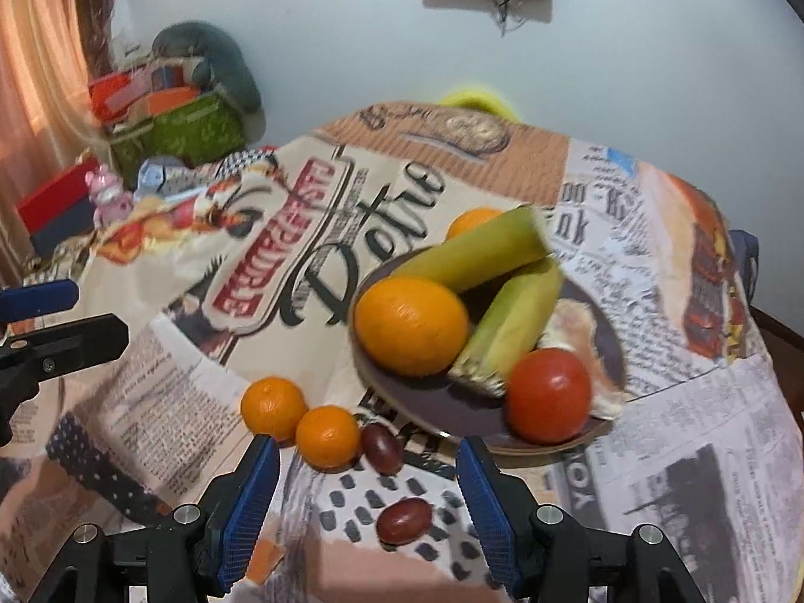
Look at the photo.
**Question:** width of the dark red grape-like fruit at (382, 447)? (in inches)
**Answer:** My estimate is 0.8 inches.

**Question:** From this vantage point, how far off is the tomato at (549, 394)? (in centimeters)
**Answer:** Estimated at 15.6 centimeters.

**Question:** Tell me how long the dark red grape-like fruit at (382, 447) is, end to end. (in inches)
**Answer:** 1.2 inches.

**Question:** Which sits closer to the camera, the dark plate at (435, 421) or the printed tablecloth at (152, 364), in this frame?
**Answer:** The dark plate is the nearer one.

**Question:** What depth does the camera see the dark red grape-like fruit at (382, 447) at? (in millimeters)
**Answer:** Approximately 183 millimeters.

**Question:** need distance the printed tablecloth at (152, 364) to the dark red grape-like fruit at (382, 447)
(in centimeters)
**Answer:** They're about 16.6 centimeters apart.

